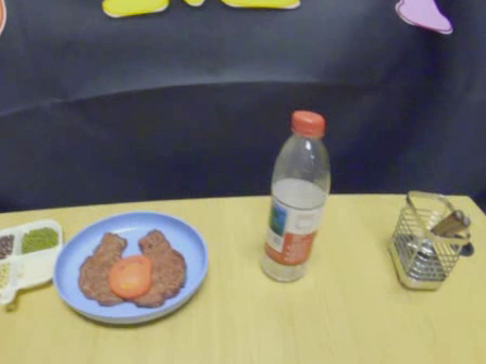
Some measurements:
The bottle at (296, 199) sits 38 centimetres from the camera.
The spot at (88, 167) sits 66 centimetres from the camera.
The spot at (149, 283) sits 39 centimetres from the camera.
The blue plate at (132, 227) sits 50 centimetres from the camera.
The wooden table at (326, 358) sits 34 centimetres from the camera.
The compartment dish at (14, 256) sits 42 centimetres from the camera.
